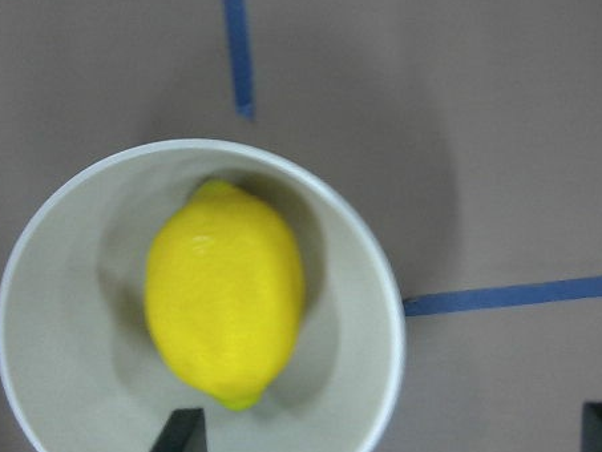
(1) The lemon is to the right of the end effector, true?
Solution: No.
